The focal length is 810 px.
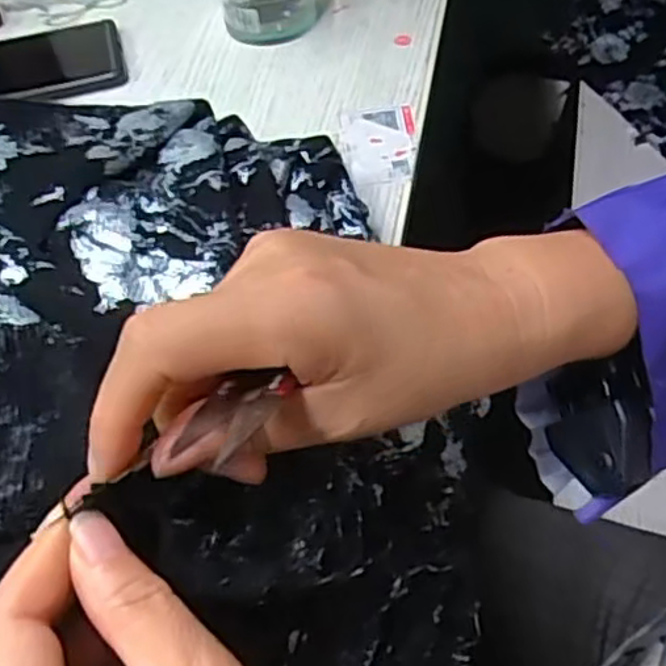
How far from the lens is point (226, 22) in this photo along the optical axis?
56.5 centimetres

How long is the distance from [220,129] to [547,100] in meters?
0.863

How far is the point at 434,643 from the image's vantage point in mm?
276

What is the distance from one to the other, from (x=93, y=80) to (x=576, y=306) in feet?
1.326

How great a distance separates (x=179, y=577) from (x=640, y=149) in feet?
2.716

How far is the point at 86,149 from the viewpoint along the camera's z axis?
0.389 metres

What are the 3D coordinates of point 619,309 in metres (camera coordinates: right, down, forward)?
(0.094, -0.008, 0.265)

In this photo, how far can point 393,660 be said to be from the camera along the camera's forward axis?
10.49 inches

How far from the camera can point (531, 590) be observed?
535 mm

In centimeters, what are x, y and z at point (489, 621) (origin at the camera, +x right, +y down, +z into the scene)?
(9.9, 18.3, 52.2)

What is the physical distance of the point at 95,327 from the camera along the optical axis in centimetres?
28.9

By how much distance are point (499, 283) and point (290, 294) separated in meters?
0.076

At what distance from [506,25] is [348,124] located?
0.955m

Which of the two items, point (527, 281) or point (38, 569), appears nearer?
point (38, 569)

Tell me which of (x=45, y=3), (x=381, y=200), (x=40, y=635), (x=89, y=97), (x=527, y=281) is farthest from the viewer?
(x=45, y=3)

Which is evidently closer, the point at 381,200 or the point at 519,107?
the point at 381,200

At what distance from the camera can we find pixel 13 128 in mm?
394

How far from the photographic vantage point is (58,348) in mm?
256

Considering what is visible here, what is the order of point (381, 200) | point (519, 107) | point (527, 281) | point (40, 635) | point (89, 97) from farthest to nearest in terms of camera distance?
point (519, 107)
point (89, 97)
point (381, 200)
point (527, 281)
point (40, 635)

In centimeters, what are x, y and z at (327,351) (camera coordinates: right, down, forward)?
(-0.1, 0.5, 21.2)

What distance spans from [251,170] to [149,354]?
21.1 cm

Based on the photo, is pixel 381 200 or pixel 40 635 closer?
pixel 40 635

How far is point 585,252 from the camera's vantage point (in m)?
0.271
